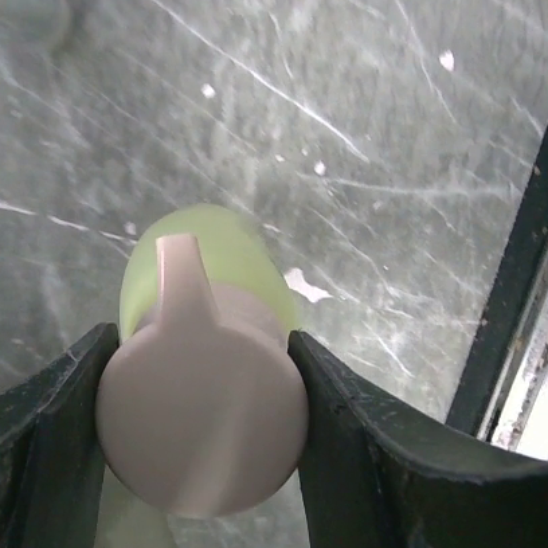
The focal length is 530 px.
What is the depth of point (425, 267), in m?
0.36
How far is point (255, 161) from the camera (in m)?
0.37
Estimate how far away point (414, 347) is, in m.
0.37
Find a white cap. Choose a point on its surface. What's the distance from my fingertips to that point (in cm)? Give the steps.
Where the fingertips would meet: pixel (214, 337), depth: about 14.9 cm
White cap: pixel (203, 411), depth: about 11.6 cm
Forward = object depth - fingertip depth = 11.6 - 14.9 = -3.3 cm
Right of the fingertips: about -0.3 cm
Down from the fingertips: about 1.2 cm
Distance = sqrt(forward^2 + right^2 + down^2) = sqrt((-3.3)^2 + (-0.3)^2 + 1.2^2) = 3.5 cm
